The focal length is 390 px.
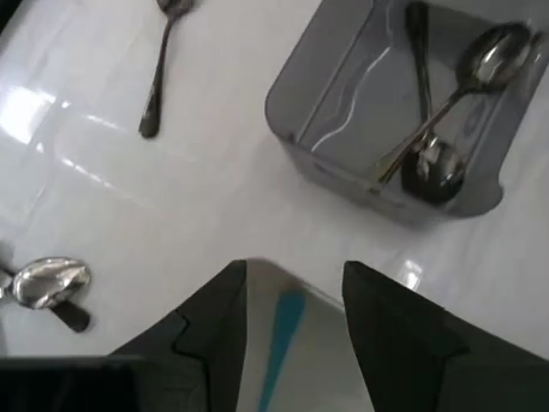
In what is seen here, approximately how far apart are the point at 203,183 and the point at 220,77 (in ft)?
0.314

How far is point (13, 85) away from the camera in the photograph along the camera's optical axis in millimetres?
360

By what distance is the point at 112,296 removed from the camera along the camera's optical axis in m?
0.301

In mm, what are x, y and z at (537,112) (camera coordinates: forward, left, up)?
(289, -192, 69)

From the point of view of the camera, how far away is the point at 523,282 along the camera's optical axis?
0.263 meters

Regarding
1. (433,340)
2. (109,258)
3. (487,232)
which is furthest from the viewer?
(109,258)

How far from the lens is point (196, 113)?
330 millimetres

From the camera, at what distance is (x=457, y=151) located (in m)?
0.270

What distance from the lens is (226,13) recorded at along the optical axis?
1.148 feet

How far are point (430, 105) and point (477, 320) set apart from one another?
0.158 m

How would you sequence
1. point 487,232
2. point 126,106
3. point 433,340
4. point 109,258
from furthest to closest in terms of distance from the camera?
point 126,106
point 109,258
point 487,232
point 433,340

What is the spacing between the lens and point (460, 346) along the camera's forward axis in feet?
0.201

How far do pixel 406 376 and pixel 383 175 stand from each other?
22.9cm

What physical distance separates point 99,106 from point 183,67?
83mm

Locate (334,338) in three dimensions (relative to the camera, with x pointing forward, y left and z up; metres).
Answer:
(0.271, -0.042, -0.092)

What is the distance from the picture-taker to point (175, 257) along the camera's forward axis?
11.85 inches

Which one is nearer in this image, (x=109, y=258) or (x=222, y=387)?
(x=222, y=387)

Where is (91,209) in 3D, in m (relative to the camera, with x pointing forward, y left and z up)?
(0.320, 0.153, -0.003)

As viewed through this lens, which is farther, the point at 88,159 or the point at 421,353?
the point at 88,159

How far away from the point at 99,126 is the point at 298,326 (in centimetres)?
24.0

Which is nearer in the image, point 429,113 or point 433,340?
point 433,340

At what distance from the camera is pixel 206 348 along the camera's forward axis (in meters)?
0.060

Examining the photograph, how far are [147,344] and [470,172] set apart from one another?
0.281 m
